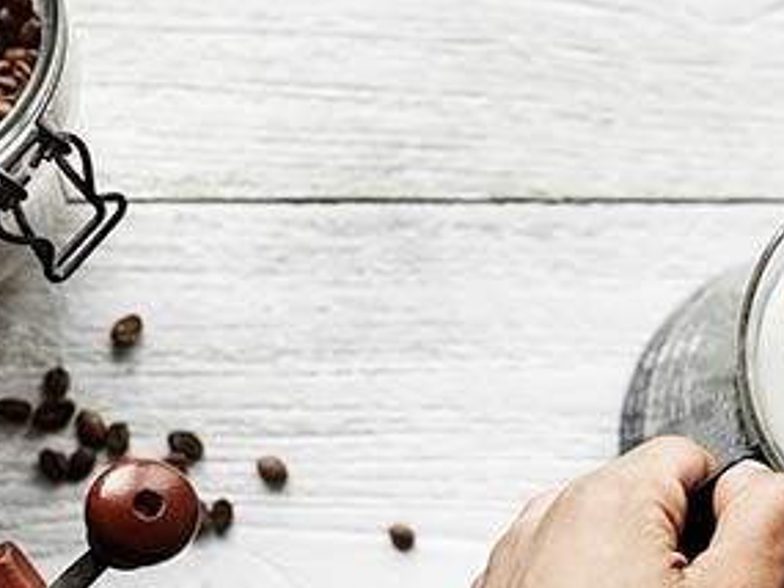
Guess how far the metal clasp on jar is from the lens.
97.8 cm

